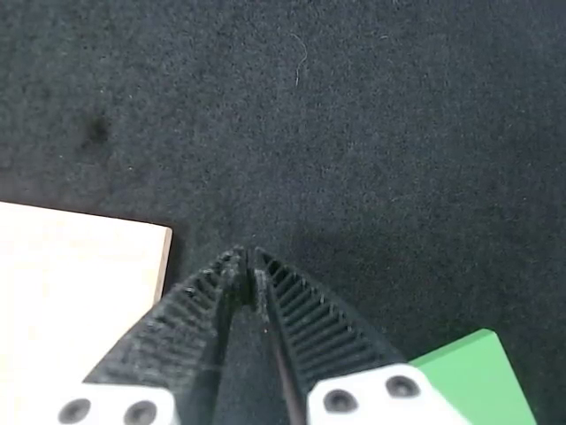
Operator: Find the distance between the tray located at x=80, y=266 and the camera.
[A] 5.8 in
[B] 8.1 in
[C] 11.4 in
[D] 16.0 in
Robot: A
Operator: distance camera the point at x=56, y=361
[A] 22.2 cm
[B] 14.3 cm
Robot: B
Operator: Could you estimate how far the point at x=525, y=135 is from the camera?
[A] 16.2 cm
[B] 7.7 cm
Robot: A
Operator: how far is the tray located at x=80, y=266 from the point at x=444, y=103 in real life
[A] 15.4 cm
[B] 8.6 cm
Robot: A
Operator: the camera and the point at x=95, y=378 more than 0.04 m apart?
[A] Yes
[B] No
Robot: A
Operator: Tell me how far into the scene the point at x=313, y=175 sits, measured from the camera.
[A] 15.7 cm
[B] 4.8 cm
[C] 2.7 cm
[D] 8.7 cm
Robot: A
